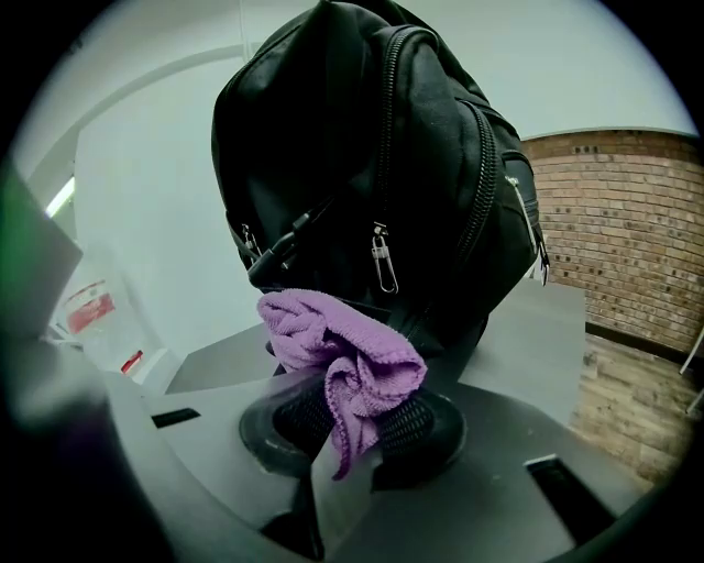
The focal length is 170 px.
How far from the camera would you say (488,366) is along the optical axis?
0.737 feet

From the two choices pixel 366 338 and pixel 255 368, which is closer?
pixel 366 338

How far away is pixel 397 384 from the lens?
0.073 m

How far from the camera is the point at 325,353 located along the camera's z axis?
93 mm

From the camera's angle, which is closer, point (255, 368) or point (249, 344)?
point (255, 368)

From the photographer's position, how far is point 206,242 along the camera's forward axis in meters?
0.488

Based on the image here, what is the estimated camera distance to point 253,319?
622 millimetres

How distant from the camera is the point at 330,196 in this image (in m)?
0.092

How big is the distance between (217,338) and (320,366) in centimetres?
74.7

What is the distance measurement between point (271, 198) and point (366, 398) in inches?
5.58

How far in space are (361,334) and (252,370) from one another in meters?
0.461

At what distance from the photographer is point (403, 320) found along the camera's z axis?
117mm

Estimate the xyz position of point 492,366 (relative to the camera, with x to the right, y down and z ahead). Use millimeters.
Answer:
(237, 145, 222)

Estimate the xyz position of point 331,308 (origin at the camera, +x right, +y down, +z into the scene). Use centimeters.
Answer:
(-1.3, 1.4, 9.1)

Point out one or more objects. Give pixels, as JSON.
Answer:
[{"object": "bunched purple cloth", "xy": [341, 359]}]

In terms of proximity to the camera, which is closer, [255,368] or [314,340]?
[314,340]

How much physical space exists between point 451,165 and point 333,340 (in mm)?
99

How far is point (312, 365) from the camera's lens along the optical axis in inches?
3.86
